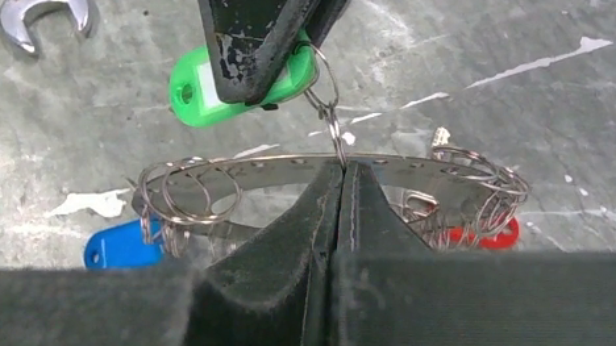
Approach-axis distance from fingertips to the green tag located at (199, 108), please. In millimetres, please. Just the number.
20
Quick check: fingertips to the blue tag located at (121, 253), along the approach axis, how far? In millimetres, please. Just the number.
32
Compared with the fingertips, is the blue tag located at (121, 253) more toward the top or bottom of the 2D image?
bottom
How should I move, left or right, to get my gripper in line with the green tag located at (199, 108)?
left
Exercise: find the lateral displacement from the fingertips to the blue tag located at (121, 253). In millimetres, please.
left: 106
